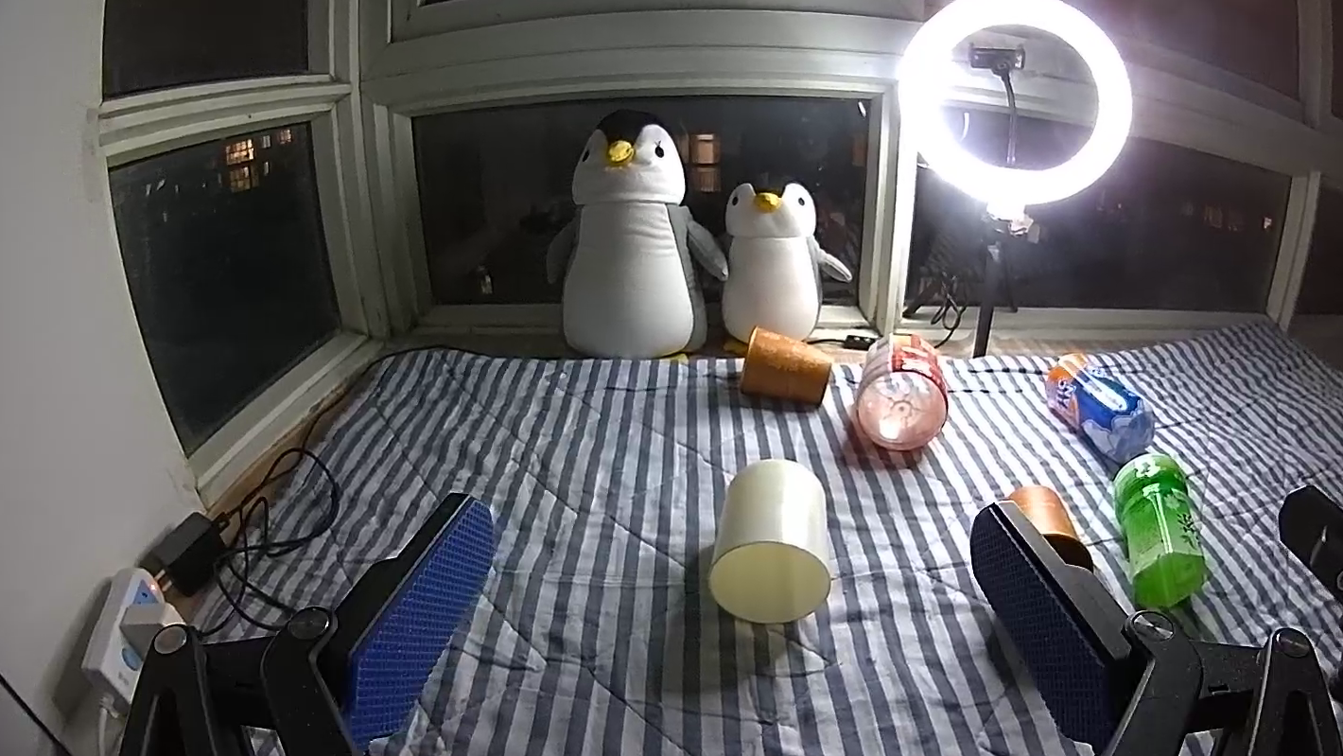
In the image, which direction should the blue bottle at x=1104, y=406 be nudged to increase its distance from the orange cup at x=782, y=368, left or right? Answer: right
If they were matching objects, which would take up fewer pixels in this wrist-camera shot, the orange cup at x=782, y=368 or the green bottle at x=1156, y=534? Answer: the orange cup
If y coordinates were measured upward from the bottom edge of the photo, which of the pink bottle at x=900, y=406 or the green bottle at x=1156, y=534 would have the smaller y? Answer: the green bottle
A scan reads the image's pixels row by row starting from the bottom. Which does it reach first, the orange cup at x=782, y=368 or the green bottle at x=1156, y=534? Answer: the green bottle
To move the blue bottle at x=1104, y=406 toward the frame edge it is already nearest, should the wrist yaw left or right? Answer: left
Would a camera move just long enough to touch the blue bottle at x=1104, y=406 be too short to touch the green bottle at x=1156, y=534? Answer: no
